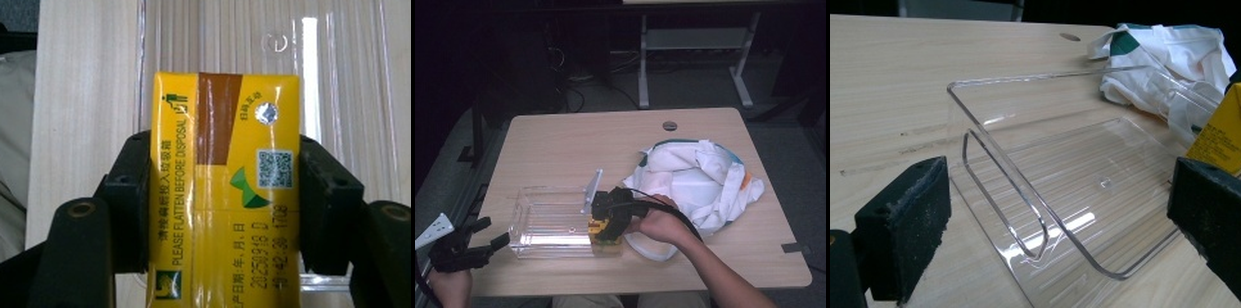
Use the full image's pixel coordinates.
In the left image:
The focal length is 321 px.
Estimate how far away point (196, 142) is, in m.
0.071
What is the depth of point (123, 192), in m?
0.064
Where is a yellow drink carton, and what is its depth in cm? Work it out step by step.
Position in the image: (226, 181)
Edge pixels: (149, 190), (299, 190)
Size in pixels = 299 - 149 = 150 px
Physical size ≈ 3.4 cm
Distance = focal length · physical size / size in pixels = 321 · 3.4 / 150 = 7.3 cm
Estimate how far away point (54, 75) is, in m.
0.206
